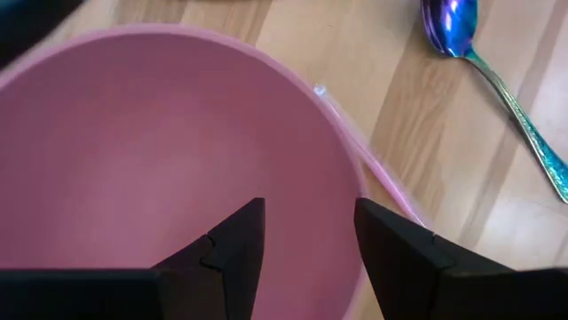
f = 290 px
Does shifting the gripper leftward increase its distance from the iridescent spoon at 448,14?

yes

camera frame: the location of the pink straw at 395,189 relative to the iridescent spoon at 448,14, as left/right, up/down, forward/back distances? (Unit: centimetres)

left: 2.4 cm, down: 10.3 cm, forward: 2.0 cm

